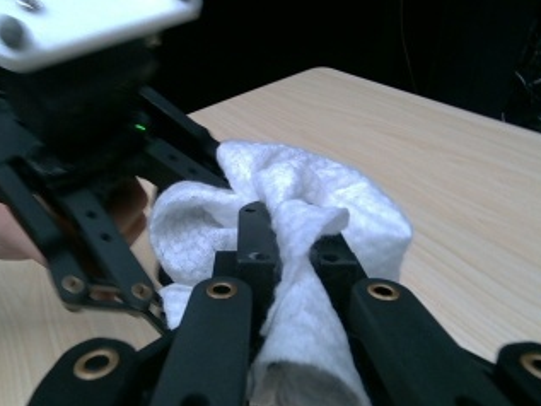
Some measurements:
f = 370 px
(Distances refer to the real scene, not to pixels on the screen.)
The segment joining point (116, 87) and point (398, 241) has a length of 4 inches.
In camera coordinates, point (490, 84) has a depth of 51 inches.
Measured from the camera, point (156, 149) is 6 inches away.
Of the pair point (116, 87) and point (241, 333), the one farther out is point (116, 87).
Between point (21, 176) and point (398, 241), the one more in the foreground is point (398, 241).
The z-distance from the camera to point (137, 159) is 6 inches.
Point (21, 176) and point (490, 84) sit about 58 inches from each other.
